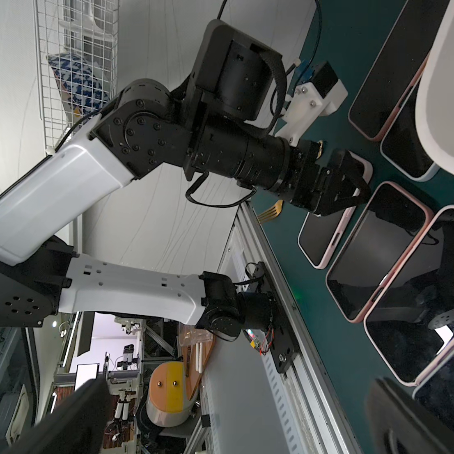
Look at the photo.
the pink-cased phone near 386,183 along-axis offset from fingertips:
10 in
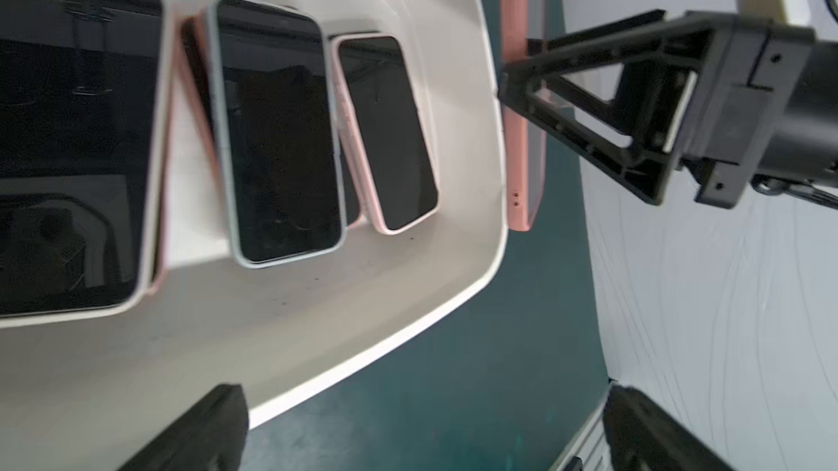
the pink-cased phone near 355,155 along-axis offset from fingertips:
8 in
